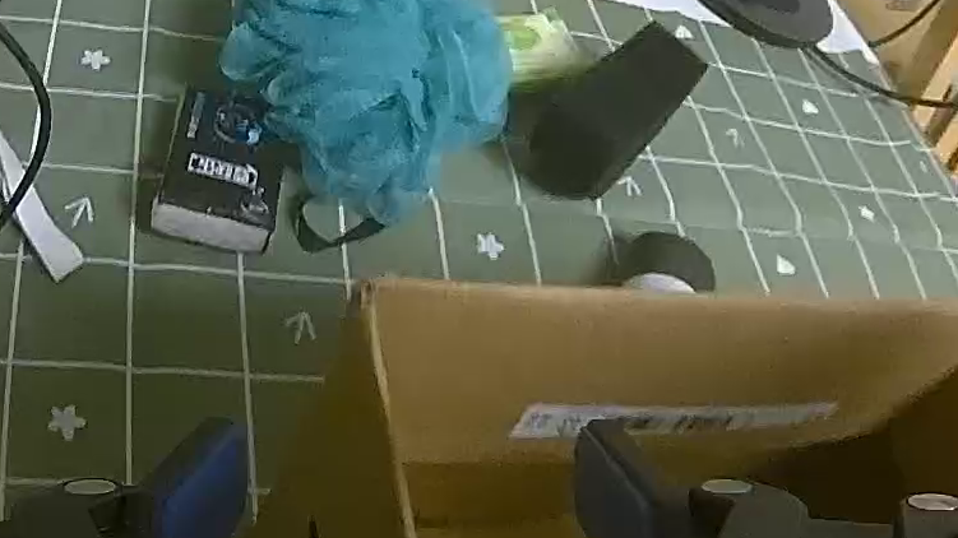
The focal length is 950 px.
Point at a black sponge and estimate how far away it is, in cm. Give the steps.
Position in the image: (612, 128)
Opposite edges: (574, 78), (643, 148)
Size in the image = √((643 − 574)² + (148 − 78)²) = 98 px
Real size ≈ 4.8 cm
Depth = focal length × real size ÷ size in the image = 950 × 4.8 ÷ 98 = 46.5 cm
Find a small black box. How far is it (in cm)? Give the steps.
Position in the image: (223, 172)
Opposite edges: (170, 155), (279, 190)
Size in the image = √((279 − 170)² + (190 − 155)²) = 114 px
Real size ≈ 4.9 cm
Depth = focal length × real size ÷ size in the image = 950 × 4.9 ÷ 114 = 40.8 cm
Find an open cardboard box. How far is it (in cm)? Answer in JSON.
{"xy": [689, 357], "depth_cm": 26.6}
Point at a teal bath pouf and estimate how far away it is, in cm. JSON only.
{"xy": [370, 70], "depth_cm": 39.3}
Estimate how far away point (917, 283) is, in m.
0.56
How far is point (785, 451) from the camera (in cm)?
34.7
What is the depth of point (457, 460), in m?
0.28
